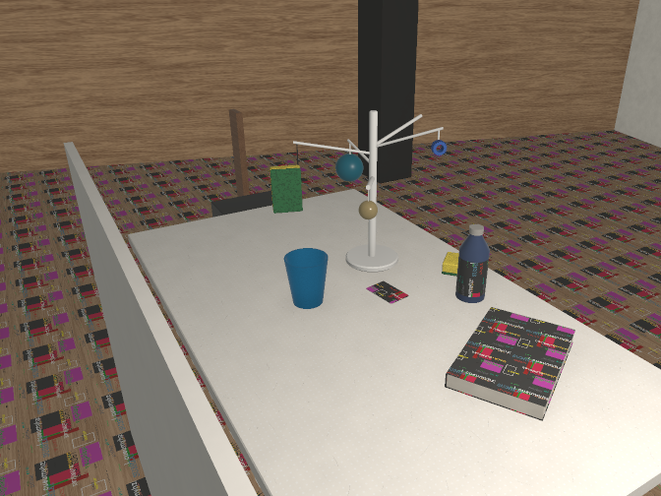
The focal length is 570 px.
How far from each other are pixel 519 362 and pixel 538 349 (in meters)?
0.06

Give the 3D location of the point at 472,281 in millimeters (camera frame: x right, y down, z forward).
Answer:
(301, 72, 1180)

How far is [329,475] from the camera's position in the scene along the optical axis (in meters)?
0.80

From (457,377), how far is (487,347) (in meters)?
0.11

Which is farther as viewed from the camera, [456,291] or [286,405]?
[456,291]

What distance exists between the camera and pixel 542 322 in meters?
1.08

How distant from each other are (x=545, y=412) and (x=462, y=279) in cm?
36.2

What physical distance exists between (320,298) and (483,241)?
1.189 feet

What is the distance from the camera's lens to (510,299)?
121.1 cm

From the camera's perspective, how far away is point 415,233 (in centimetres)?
153.1

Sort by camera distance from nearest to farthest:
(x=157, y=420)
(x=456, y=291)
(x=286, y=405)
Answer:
(x=157, y=420) < (x=286, y=405) < (x=456, y=291)

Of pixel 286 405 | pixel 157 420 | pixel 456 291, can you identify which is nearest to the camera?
pixel 157 420

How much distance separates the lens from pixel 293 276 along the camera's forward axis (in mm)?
1163

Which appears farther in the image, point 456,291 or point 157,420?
point 456,291

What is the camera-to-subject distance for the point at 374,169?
4.215 feet

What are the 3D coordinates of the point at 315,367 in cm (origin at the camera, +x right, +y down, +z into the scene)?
(-2.7, 21.5, 102.3)

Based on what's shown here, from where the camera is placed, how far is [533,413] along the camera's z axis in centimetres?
88.7

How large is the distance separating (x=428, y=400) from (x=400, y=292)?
0.35 m

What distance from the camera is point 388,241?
1490 millimetres

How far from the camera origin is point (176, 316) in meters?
1.19

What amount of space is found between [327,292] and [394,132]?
40.1cm

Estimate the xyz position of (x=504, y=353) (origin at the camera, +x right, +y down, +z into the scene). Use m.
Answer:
(0.309, 0.188, 0.992)
